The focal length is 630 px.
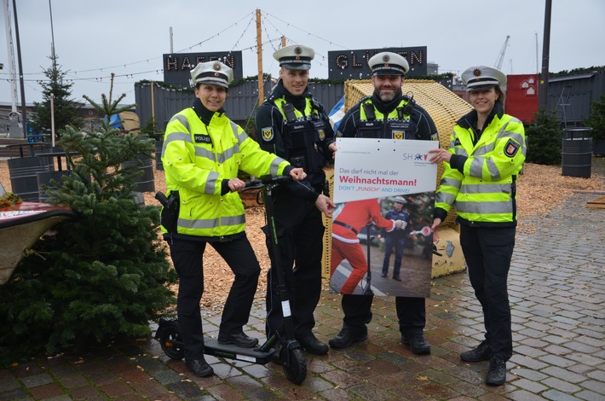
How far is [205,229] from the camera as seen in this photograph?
4297 mm

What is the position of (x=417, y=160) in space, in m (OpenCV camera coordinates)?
(0.83, -0.29, 4.54)

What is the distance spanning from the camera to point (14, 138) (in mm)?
32969

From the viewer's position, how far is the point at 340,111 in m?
7.20

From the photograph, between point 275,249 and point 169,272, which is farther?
point 169,272

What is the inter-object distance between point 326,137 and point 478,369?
6.64ft

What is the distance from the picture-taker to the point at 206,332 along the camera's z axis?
5.35 metres

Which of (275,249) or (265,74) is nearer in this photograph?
(275,249)

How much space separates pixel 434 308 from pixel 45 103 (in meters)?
21.3

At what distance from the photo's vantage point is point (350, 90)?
7.21 meters

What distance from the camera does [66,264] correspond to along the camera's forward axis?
182 inches

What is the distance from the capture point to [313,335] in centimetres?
488

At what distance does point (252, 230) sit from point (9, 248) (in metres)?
5.46

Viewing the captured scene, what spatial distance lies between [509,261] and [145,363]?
2707mm

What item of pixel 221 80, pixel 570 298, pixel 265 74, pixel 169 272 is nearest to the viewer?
pixel 221 80

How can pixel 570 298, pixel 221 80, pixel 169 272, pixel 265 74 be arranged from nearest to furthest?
pixel 221 80
pixel 169 272
pixel 570 298
pixel 265 74

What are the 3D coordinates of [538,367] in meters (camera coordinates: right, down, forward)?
(1.69, 1.19, 4.49)

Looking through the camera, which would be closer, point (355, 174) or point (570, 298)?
point (355, 174)

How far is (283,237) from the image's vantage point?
4617mm

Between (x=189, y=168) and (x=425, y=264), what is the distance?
1.89 meters

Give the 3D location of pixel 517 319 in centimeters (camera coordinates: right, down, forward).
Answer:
(190, 105, 556)

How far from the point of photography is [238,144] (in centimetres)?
452

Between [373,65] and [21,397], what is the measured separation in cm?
331
